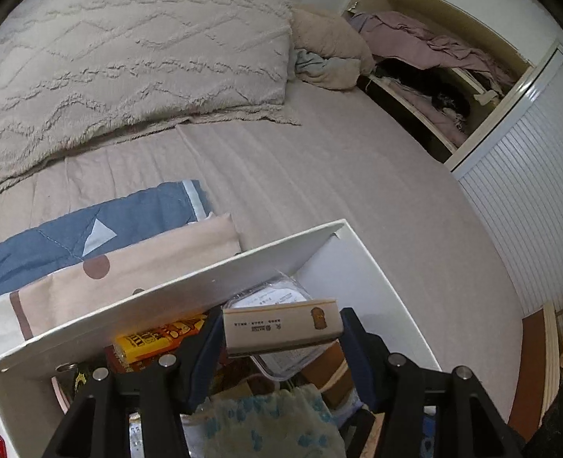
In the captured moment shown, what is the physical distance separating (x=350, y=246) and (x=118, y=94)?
378mm

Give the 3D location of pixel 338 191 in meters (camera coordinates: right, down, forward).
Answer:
(0.096, -0.066, 0.399)

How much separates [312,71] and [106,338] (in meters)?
0.81

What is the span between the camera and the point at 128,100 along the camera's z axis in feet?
0.89

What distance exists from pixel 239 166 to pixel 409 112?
33.04 inches

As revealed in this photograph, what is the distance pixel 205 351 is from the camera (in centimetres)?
7.9

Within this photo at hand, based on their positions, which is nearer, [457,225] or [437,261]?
[437,261]

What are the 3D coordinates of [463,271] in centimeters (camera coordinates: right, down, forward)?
(41.7, 8.5, 42.6)

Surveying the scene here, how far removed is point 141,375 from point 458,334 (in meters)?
0.47

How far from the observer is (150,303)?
0.10 meters

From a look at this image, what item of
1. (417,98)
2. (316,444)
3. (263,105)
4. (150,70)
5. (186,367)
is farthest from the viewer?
(417,98)

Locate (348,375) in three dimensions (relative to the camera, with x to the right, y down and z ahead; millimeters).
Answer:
(51, 108, 150)

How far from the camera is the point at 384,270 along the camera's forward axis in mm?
335

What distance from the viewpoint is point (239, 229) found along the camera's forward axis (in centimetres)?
28.3

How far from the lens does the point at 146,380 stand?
0.185ft

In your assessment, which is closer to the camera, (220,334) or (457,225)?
(220,334)

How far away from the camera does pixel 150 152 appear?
0.30 m

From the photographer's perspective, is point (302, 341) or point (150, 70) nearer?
point (302, 341)

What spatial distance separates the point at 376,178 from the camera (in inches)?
18.65

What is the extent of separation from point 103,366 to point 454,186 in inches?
36.52

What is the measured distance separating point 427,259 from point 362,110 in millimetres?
552

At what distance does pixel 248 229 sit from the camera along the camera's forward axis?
288mm

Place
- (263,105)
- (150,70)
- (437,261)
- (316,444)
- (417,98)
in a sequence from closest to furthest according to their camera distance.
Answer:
(316,444) < (150,70) < (437,261) < (263,105) < (417,98)
